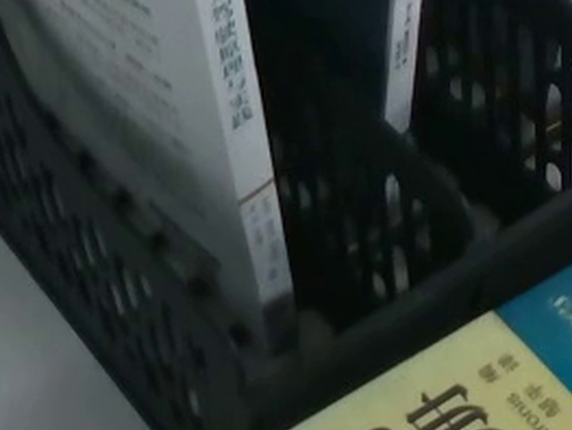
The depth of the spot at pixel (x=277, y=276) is 40 cm.
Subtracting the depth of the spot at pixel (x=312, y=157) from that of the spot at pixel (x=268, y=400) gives -8 cm.
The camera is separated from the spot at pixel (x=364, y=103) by 41 cm.
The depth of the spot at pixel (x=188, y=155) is 36 cm.
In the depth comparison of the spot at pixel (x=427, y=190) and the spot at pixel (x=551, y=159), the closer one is the spot at pixel (x=427, y=190).
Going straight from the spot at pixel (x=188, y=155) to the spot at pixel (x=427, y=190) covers 8 cm.
